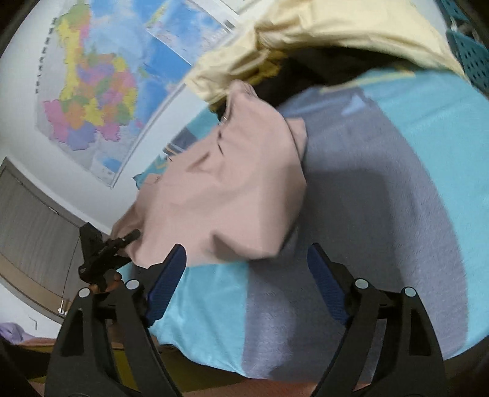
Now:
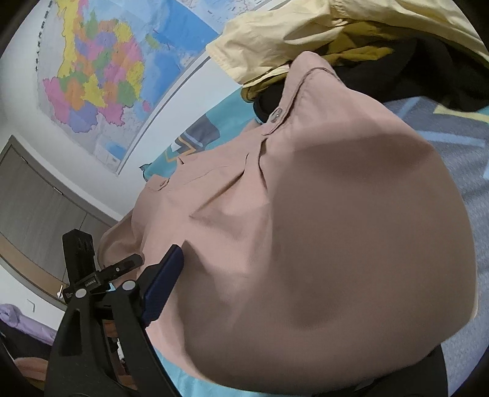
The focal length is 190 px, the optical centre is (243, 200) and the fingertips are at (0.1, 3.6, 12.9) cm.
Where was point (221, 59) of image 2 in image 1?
[193, 87]
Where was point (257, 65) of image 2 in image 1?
[215, 89]
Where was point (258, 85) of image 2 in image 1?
[218, 102]
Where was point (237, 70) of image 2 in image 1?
[204, 94]
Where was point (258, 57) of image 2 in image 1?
[215, 84]
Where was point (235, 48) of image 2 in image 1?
[201, 80]
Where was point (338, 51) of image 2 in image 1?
[264, 70]
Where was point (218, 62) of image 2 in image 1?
[191, 89]
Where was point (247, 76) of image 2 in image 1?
[210, 96]
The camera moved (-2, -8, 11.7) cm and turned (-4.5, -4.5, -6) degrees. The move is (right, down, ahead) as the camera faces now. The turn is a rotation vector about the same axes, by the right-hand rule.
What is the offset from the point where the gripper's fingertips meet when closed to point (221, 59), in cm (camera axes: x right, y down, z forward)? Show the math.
In image 1: (193, 87)
Lens distortion: too large to triangulate
Depth by eye ≈ 16.7 cm
Right of the camera ≈ -2.5 cm
Down from the camera ≈ -15.7 cm
Offset = (right, down, depth) - fingertips = (-2.5, -15.7, 16.7) - (0.1, 3.6, 12.9) = (-2.6, -19.3, 3.8) cm
Between the fingers? no
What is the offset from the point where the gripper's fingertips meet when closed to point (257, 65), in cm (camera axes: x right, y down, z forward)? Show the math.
In image 1: (215, 89)
Lens distortion: too large to triangulate
Depth by eye ≈ 16.1 cm
Right of the camera ≈ 1.5 cm
Down from the camera ≈ -14.1 cm
Offset = (right, down, depth) - fingertips = (1.5, -14.1, 16.1) - (0.1, 3.6, 12.9) = (1.4, -17.7, 3.2) cm
Between the fingers? no
